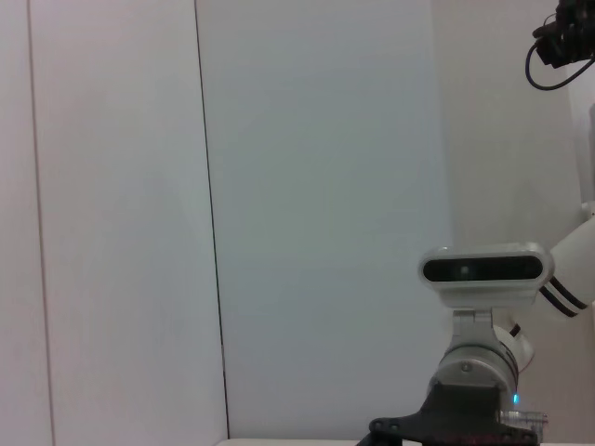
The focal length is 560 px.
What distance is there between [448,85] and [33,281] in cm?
122.0

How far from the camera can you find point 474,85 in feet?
4.92

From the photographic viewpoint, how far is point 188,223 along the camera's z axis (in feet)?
2.87

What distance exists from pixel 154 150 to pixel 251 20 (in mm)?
294

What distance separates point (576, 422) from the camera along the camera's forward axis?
4.676 feet

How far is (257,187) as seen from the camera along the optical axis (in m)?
0.94

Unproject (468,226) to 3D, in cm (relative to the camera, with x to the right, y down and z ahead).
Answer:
(46.6, 0.2, 150.1)

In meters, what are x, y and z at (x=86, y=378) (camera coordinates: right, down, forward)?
(-0.227, 0.171, 0.636)

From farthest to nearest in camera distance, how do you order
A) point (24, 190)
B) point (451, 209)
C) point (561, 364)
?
1. point (561, 364)
2. point (451, 209)
3. point (24, 190)

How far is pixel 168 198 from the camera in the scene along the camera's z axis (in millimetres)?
832

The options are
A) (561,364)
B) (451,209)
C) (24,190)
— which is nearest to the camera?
(24,190)

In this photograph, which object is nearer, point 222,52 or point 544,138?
point 222,52

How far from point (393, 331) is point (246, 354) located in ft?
0.81

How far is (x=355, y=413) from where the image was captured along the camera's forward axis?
89.0 cm

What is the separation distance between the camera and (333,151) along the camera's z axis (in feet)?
2.96

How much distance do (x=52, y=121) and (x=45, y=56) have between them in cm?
7.0

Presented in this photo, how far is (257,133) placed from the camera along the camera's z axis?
936 millimetres

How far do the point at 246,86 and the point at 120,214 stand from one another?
0.34m

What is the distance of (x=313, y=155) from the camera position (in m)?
0.91

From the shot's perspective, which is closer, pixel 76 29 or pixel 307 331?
pixel 76 29

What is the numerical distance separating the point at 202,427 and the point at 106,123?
0.47 meters

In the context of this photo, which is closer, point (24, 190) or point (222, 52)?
point (24, 190)

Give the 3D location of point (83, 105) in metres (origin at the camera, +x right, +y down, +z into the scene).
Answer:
(-0.245, -0.142, 0.674)
